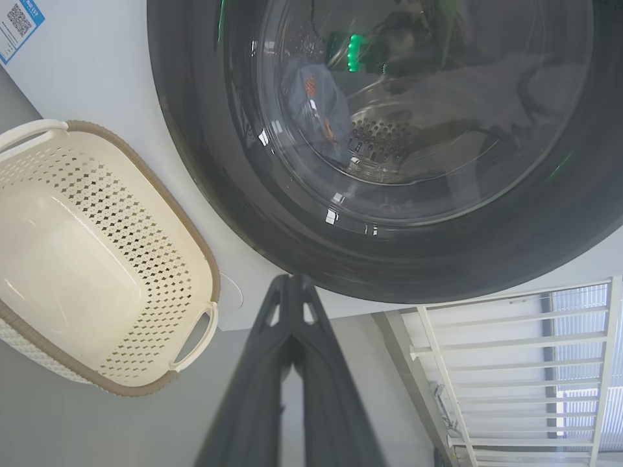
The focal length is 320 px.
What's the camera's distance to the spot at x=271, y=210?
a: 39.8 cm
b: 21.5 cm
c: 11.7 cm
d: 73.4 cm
a

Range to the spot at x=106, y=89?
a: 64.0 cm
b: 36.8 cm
b

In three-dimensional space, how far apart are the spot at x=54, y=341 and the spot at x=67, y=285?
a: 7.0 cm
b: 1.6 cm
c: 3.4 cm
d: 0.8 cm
a

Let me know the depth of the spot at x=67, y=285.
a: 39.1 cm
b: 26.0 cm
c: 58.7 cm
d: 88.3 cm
a

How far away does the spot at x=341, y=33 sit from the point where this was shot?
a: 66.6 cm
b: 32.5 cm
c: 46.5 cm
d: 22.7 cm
b

